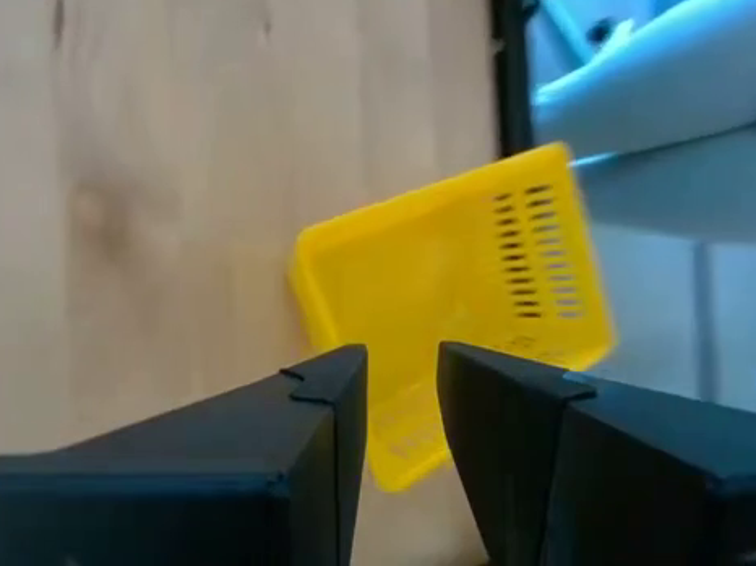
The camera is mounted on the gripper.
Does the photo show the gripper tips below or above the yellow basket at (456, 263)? Below.
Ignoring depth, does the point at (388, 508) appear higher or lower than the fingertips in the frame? Lower.
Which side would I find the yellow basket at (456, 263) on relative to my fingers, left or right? Right.
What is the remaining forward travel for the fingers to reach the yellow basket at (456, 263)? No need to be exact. 19 cm.
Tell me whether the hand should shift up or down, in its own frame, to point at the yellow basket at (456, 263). Down.
